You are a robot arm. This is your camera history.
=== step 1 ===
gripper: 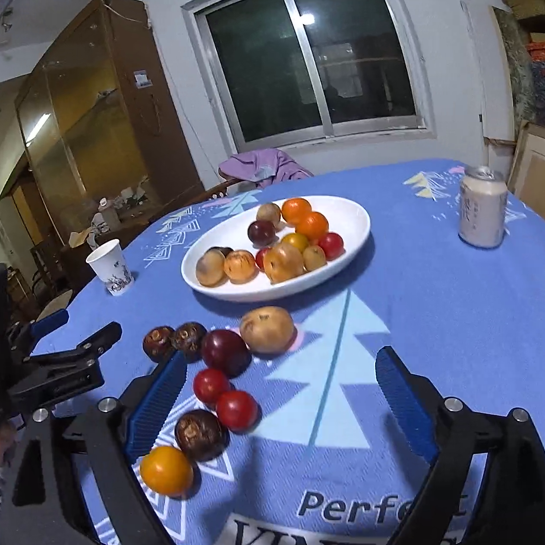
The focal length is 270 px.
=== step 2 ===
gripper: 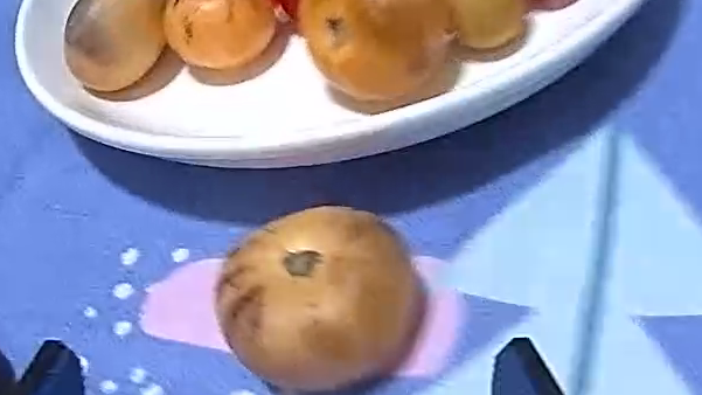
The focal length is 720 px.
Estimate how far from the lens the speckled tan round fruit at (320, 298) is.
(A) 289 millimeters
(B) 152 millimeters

B

